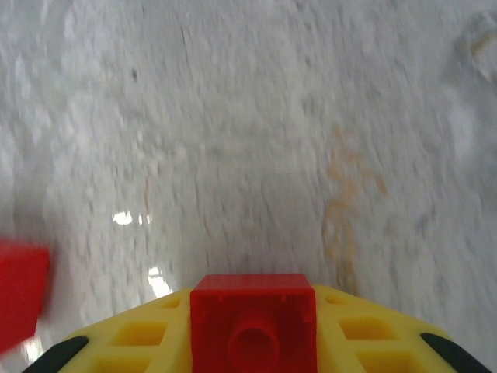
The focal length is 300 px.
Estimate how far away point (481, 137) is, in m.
0.096
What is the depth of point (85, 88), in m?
0.111
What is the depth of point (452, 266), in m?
0.095
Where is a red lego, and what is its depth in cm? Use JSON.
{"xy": [252, 311], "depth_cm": 7.3}
